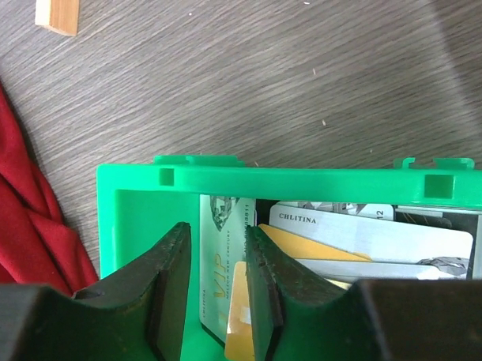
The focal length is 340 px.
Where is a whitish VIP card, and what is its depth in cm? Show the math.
Position in the image: (396, 242)
Edge pixels: (367, 254), (372, 219)
Size in pixels = √((372 - 367)² + (254 - 219)²) = 35 px
Real size ≈ 1.6 cm
Distance = focal length × real size / size in pixels = 340 × 1.6 / 35 = 15.5 cm
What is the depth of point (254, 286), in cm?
10.4
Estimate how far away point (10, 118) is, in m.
0.260
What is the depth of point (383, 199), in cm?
9.9
